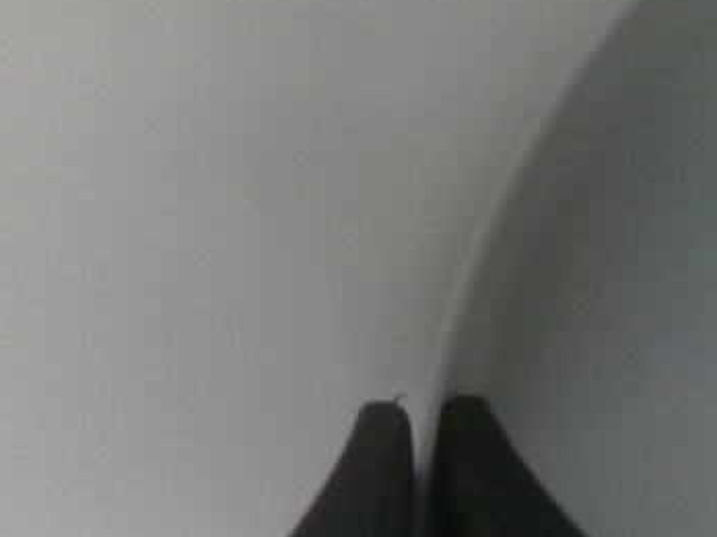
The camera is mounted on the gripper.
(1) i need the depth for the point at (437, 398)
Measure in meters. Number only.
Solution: 0.136
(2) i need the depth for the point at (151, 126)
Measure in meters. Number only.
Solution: 0.127
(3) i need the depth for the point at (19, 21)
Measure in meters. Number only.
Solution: 0.121
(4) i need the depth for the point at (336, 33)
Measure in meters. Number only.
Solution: 0.125
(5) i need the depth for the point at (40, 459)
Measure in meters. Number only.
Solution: 0.139
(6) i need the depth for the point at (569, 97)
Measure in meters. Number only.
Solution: 0.123
